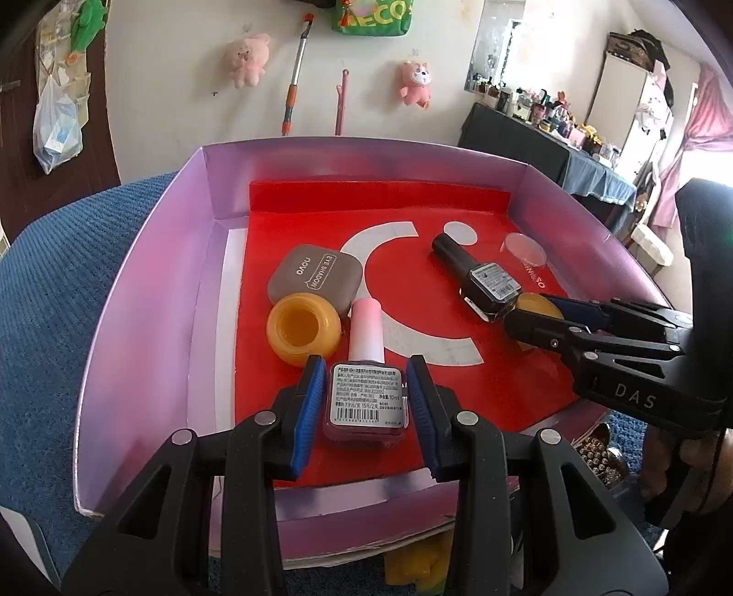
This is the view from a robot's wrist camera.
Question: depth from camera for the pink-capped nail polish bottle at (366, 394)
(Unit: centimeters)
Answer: It's about 10.7 centimeters away.

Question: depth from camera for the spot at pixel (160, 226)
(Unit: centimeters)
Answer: It's about 10.8 centimeters away.

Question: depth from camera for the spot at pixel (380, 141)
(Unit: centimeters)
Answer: It's about 20.2 centimeters away.

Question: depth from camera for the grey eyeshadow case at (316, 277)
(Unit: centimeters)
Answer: It's about 15.6 centimeters away.

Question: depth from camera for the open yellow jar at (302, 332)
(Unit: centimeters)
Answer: It's about 12.9 centimeters away.

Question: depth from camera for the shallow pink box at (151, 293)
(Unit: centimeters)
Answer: It's about 9.7 centimeters away.

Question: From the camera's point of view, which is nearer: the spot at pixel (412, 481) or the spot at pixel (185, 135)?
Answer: The spot at pixel (412, 481) is nearer the lens.

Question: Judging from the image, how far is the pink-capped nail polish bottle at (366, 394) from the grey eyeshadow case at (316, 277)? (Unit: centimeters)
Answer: 7.5 centimeters or so.

